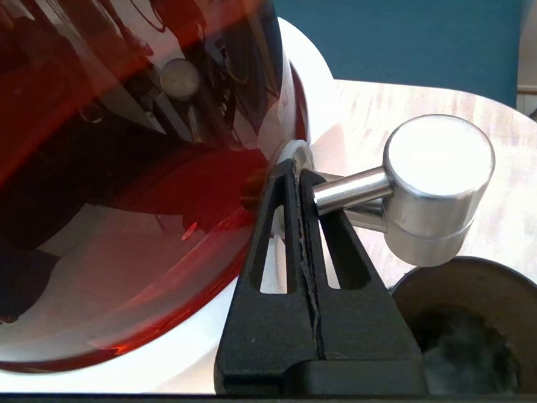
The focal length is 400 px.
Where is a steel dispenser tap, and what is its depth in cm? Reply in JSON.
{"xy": [435, 180], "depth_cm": 9.0}
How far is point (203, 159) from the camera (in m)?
0.103
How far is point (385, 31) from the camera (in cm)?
94.5
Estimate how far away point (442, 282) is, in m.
0.205
